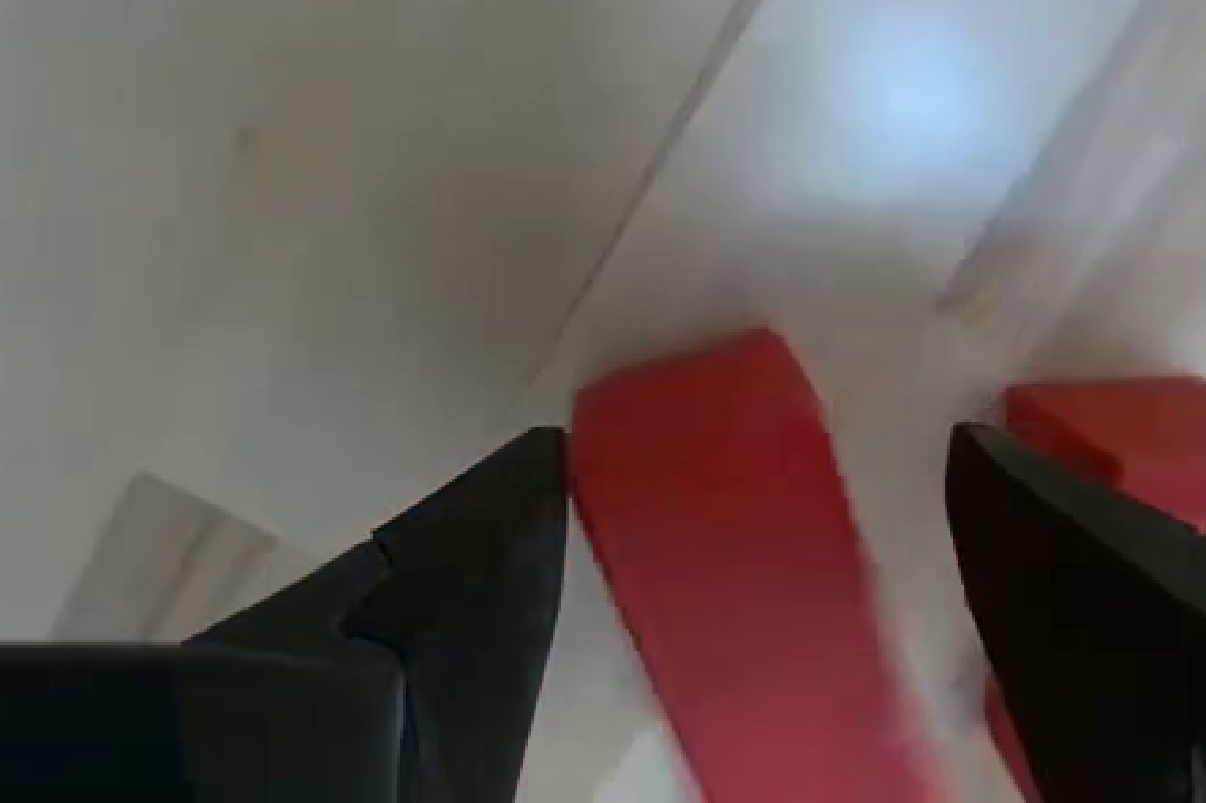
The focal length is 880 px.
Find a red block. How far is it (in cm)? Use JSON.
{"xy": [709, 494], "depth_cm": 10.2}
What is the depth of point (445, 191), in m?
0.123
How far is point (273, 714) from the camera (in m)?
0.044
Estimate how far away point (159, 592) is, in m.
0.134
